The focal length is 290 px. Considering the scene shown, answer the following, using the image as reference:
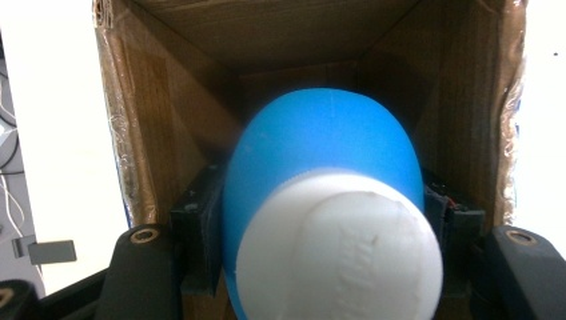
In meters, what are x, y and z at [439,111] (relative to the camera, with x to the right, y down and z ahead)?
(0.053, -0.017, 0.098)

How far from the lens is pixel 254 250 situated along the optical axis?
0.198 ft

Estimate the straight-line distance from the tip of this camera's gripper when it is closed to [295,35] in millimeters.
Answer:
63

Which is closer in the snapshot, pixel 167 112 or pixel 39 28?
pixel 167 112

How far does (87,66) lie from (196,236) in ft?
0.84

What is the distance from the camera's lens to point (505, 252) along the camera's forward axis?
61 millimetres

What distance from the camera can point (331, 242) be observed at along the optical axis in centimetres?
5.6

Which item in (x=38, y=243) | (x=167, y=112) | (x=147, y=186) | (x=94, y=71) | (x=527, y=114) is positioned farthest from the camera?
(x=38, y=243)

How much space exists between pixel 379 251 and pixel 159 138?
0.07 metres

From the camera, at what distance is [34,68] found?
25.6 centimetres

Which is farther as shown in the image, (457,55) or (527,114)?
(527,114)

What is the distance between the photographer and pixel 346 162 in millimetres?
69

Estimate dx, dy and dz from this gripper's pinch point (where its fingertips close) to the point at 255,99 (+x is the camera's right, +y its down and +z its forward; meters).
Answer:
(-0.032, -0.056, 0.117)

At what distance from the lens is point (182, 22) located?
0.08 meters

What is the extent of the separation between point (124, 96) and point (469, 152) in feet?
0.31

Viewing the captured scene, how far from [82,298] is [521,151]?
290 mm

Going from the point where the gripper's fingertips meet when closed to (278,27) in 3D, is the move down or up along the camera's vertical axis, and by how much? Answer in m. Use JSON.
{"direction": "up", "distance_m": 0.054}

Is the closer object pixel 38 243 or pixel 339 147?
pixel 339 147

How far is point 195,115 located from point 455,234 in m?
0.09

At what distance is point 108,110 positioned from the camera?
73 millimetres

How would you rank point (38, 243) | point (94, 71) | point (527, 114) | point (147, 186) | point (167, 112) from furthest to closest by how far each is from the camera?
1. point (38, 243)
2. point (94, 71)
3. point (527, 114)
4. point (167, 112)
5. point (147, 186)

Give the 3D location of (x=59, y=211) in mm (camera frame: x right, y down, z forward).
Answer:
(-212, 48, 272)

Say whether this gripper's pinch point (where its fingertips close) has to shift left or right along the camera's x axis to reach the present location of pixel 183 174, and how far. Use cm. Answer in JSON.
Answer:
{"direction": "left", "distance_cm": 4.0}

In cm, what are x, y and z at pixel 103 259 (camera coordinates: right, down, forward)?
(-17.3, 9.5, 27.6)

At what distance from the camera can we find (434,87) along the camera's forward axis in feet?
0.33

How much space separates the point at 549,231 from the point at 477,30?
0.25 meters

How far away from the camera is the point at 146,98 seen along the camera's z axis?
3.26 inches
